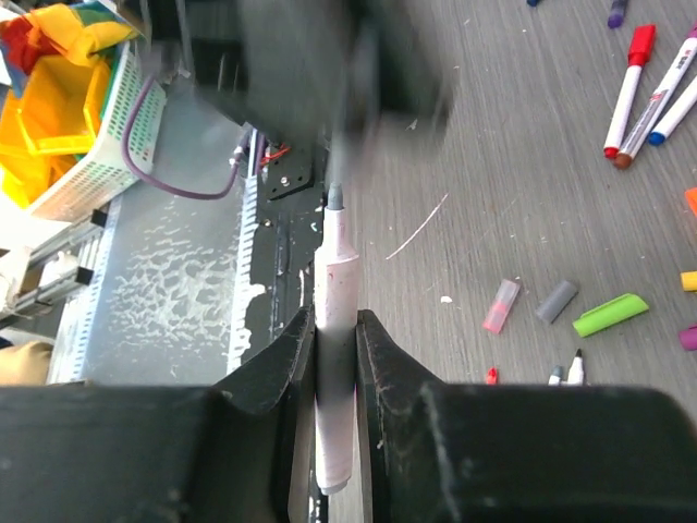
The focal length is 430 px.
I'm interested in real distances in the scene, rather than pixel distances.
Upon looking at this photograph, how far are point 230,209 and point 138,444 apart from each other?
21.74 inches

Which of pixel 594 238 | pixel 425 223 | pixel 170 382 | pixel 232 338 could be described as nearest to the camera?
pixel 594 238

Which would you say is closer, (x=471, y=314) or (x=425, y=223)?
(x=471, y=314)

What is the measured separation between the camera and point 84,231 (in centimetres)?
79.8

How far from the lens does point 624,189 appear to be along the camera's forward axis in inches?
11.57

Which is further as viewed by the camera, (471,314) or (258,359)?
(471,314)

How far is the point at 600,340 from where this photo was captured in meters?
0.272

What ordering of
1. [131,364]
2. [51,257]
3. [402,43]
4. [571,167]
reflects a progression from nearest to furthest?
[402,43] < [571,167] < [131,364] < [51,257]

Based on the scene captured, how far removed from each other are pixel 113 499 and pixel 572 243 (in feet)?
1.077

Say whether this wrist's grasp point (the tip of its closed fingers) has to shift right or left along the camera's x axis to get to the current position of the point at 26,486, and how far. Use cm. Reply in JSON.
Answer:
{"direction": "left", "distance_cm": 2.0}

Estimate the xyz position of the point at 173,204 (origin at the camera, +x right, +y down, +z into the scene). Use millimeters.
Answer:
(-259, -95, 653)

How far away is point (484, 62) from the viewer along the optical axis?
0.402m

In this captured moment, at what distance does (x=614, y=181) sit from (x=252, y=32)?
11.15 inches

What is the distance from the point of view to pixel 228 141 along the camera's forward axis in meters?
0.627

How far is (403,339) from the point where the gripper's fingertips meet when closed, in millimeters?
216

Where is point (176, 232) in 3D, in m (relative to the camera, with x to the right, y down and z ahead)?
(-0.241, -0.049, 0.621)

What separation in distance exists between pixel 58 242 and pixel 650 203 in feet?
3.156

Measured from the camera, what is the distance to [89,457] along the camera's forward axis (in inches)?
1.21

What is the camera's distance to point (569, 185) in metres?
0.317

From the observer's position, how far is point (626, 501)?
0.029 m

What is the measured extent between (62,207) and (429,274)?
733 millimetres

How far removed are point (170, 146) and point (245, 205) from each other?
286 mm

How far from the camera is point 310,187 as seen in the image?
0.483m

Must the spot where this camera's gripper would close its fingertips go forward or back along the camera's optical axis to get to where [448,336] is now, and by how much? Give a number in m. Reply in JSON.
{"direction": "forward", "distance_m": 0.183}

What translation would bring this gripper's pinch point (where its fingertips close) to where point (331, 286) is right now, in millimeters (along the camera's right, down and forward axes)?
(-1, -12, -29)

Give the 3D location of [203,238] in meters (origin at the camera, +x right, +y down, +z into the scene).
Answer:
(-0.188, -0.038, 0.576)

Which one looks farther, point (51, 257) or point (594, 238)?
point (51, 257)
